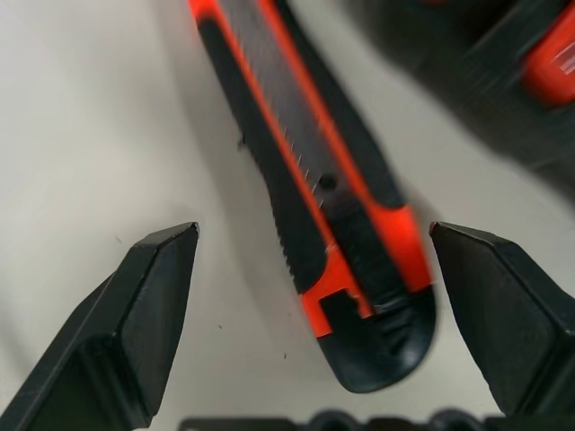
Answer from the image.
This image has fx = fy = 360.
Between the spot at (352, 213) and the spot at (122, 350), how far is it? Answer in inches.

~2.3 in.

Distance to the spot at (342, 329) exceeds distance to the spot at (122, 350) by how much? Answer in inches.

~1.2 in.

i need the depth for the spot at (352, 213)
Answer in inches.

~3.6 in.

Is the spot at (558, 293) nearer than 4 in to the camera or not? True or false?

True.

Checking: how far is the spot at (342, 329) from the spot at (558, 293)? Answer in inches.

~1.8 in.

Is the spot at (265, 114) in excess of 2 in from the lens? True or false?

True.

